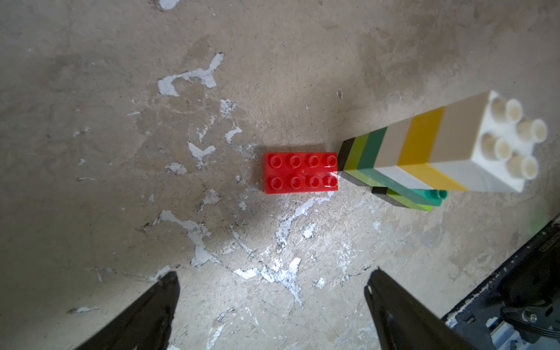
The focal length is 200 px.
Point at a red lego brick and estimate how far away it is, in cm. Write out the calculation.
Location: (302, 171)
Endpoints: (264, 173), (337, 170)
Size in the image = sqrt((337 - 264)^2 + (173 - 170)^2) = 73 px
Actual size: about 6.3 cm
Distance = focal length * actual size / size in the image = 200 * 6.3 / 73 = 17.3 cm
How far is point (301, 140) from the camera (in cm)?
18.6
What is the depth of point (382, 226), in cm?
20.1
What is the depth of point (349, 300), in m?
0.19
